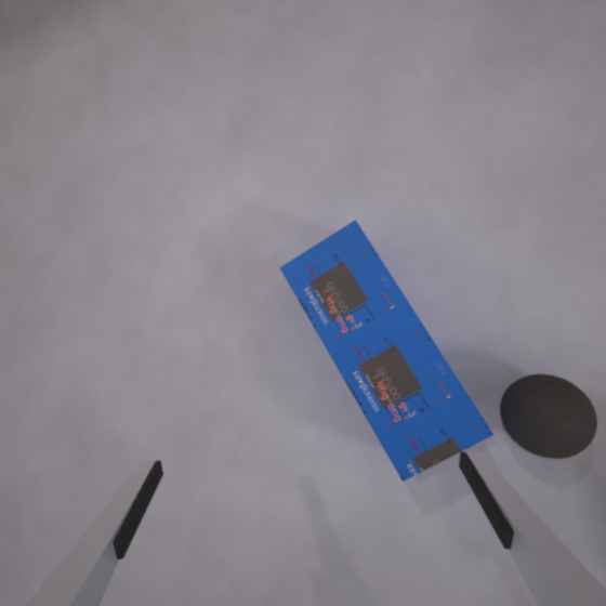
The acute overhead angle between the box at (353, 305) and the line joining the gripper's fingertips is 62°.
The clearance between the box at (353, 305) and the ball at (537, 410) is 11 mm.
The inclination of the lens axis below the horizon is 77°.
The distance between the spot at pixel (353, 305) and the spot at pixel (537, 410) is 103 mm.
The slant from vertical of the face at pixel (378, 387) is 90°.
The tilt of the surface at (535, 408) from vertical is 54°.
